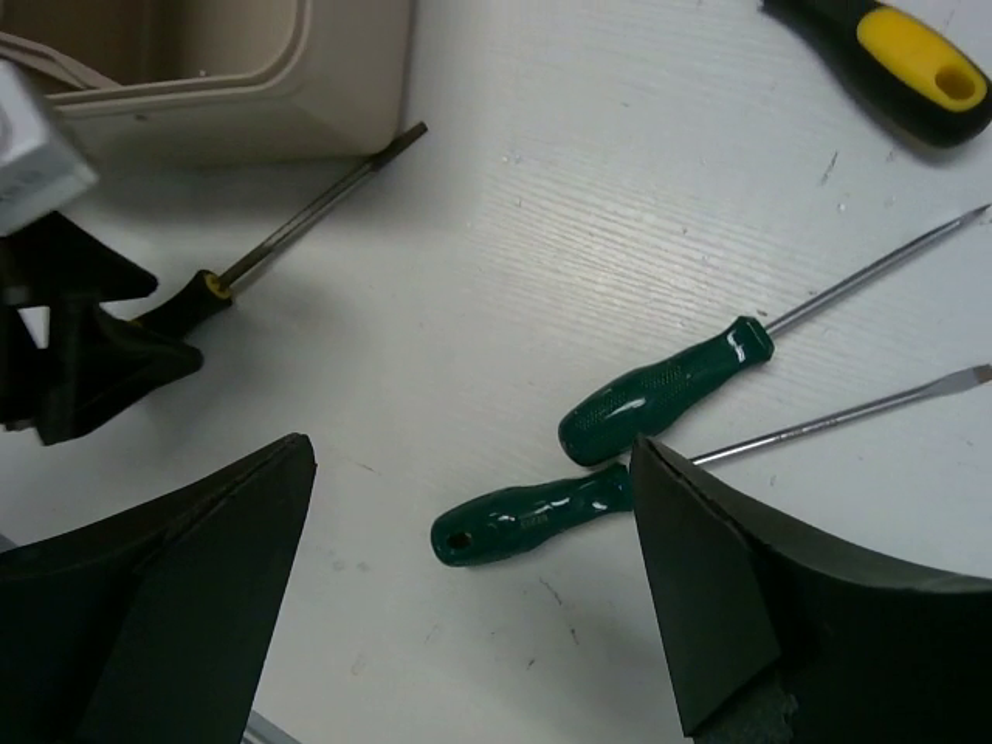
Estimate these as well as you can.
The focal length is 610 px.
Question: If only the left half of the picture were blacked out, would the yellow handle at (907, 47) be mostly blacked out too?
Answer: no

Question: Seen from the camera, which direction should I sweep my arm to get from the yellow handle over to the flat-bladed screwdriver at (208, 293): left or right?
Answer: left

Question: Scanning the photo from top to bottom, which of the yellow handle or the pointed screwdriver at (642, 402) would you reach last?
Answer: the pointed screwdriver

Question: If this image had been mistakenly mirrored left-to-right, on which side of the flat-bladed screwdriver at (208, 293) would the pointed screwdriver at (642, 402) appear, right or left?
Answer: left

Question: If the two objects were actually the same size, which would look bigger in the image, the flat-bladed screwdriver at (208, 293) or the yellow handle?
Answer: the yellow handle

